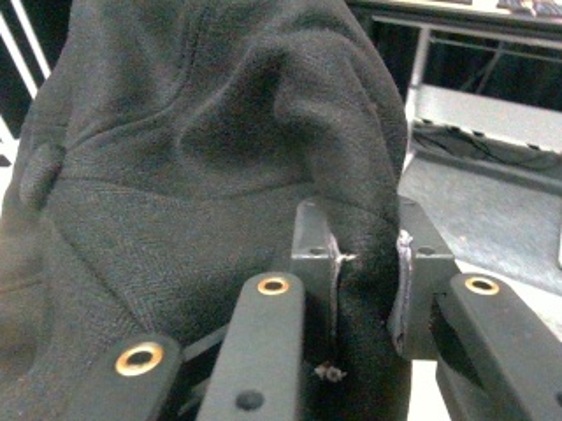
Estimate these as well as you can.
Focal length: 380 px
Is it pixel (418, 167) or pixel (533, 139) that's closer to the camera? Pixel (533, 139).
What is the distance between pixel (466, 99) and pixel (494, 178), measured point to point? 41 centimetres.
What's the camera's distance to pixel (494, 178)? 165 centimetres.
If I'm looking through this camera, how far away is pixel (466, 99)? 149 centimetres.
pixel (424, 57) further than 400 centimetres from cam Nope.
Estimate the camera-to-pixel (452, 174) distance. 167 centimetres.
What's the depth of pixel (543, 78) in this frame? 154 centimetres.
